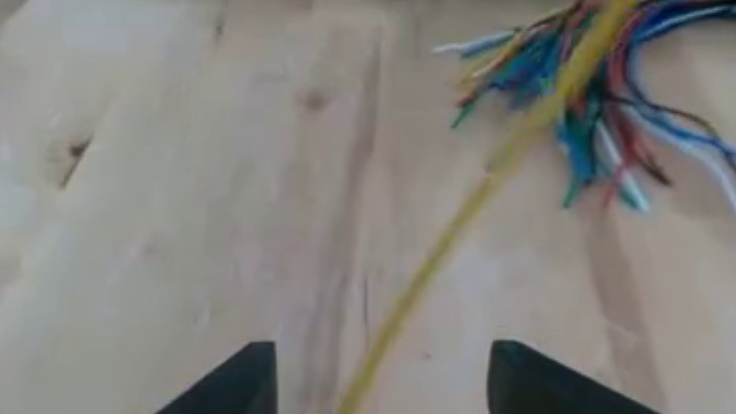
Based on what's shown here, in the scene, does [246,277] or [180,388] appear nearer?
[180,388]

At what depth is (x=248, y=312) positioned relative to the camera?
231 millimetres

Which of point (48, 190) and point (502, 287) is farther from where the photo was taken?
point (48, 190)

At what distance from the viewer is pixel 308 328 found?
0.23m

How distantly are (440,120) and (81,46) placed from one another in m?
0.20

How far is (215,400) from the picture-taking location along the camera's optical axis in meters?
0.08

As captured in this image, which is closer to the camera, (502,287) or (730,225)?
(502,287)

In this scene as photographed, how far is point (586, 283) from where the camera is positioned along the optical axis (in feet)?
0.83

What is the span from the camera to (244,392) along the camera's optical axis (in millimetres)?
81

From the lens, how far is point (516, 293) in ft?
0.81

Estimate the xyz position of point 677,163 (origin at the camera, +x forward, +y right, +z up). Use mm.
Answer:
(309, 137, 18)

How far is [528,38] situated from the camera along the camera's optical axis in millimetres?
370

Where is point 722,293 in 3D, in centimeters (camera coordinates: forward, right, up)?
(25.2, 13.0, -3.2)

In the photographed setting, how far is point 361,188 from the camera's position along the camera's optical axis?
28.4cm

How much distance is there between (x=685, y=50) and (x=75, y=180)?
1.075 feet

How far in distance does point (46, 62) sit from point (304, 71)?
13.4 cm

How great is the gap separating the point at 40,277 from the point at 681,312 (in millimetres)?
232

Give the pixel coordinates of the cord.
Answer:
(374, 361)
